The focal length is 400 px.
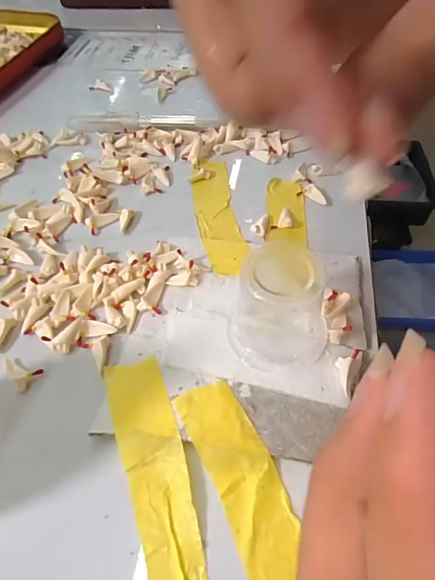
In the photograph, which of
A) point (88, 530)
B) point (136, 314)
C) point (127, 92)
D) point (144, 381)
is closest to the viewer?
point (88, 530)

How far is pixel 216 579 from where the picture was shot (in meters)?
0.115

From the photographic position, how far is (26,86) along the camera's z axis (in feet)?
0.967

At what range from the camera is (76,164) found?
0.764 ft

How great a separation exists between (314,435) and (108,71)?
30.2 centimetres

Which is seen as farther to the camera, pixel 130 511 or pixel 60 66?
pixel 60 66

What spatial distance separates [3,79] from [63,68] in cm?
4.6

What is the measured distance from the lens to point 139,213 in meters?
0.208

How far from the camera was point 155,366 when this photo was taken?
0.151 m

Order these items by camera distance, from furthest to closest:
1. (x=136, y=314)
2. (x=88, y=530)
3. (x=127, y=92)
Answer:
(x=127, y=92), (x=136, y=314), (x=88, y=530)

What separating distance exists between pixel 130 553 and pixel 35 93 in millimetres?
295

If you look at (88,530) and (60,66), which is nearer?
(88,530)

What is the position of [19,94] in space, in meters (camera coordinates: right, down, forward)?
(-0.142, -0.141, 0.292)

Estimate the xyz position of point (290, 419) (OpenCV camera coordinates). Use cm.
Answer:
(2.5, 4.4, 13.7)

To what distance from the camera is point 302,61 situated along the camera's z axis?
0.072 meters

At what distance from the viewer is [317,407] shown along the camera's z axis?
0.138m

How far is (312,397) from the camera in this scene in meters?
0.139

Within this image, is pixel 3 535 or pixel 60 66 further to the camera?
pixel 60 66

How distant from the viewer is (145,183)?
0.214 metres

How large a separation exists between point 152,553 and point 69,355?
0.250 feet

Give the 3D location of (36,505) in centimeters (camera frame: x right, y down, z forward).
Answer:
(-5.5, 6.7, 13.0)

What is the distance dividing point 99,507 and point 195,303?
0.077 m
